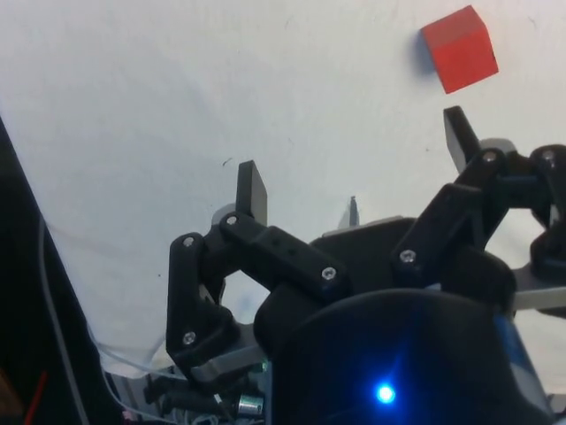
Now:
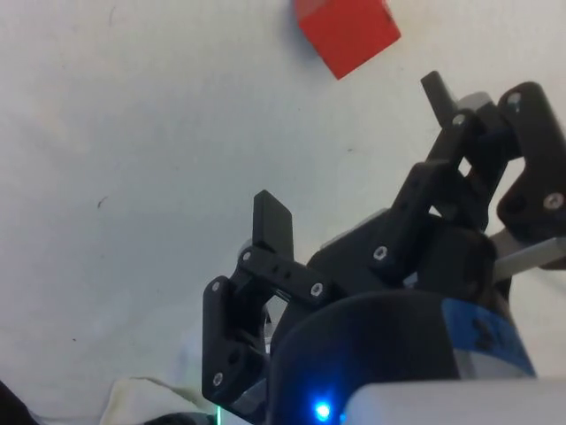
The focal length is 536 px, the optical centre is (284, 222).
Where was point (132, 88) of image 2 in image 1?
[282, 76]
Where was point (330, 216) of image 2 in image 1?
[396, 200]
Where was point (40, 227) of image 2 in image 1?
[170, 173]
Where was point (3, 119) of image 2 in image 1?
[178, 83]
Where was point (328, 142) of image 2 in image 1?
[412, 141]
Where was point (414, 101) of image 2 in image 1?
[484, 120]
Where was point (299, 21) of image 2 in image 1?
[433, 49]
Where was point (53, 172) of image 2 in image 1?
[199, 130]
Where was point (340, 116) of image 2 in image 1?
[427, 122]
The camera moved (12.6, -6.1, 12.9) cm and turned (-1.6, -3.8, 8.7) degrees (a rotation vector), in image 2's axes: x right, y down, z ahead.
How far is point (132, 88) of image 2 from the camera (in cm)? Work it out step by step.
Same point in image 1: (282, 76)
Lens distortion: small
Corrected for the turn = (282, 76) rotated by (1.6, 3.8, -8.7) degrees = (294, 59)
Shift in x = 294 - 132 = 162 px
Pixels from centre = 294 - 284 = 10 px
Depth = (focal length · move right - pixels from centre · move ahead) / shift = (536 · 12.6 - 10 · 12.9) / 162 = (6753.6 - 129) / 162 = 6624.6 / 162 = 40.9 cm
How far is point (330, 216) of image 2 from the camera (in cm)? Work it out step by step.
Same point in image 1: (396, 200)
Lens distortion: small
Corrected for the turn = (396, 200) rotated by (1.6, 3.8, -8.7) degrees = (428, 165)
Shift in x = 428 - 330 = 98 px
Pixels from centre = 428 - 284 = 144 px
Depth = (focal length · move right - pixels from centre · move ahead) / shift = (536 · 12.6 - 144 · 12.9) / 98 = (6753.6 - 1857.6) / 98 = 4896 / 98 = 50.0 cm
